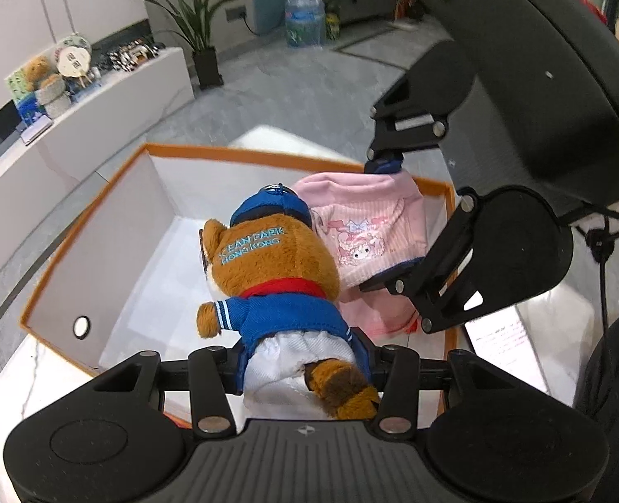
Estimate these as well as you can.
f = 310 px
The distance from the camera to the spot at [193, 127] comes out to 1.177 metres.
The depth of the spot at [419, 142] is 0.143 metres.
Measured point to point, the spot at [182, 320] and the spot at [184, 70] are 1.384 metres apart.
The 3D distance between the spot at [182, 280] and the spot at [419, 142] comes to 0.248 metres.
